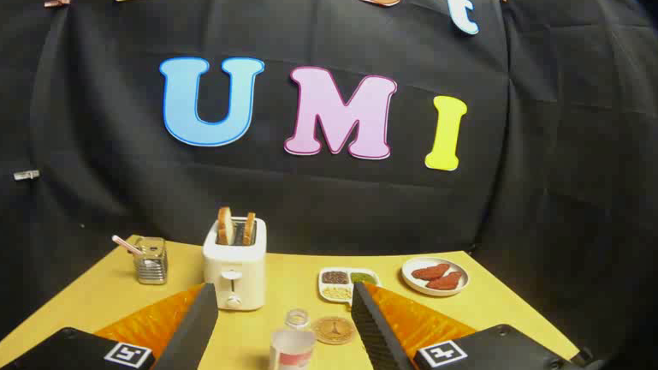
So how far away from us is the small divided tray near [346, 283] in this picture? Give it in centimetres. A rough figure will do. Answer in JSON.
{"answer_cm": 64}

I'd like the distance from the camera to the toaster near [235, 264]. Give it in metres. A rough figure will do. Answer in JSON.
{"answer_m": 0.46}

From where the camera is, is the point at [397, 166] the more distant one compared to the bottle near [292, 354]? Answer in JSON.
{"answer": true}

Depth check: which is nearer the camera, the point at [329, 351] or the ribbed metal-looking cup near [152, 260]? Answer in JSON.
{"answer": "point at [329, 351]"}

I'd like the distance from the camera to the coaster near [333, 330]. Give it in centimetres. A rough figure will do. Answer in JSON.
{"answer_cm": 47}

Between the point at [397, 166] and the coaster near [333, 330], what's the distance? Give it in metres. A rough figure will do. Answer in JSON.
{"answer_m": 0.64}

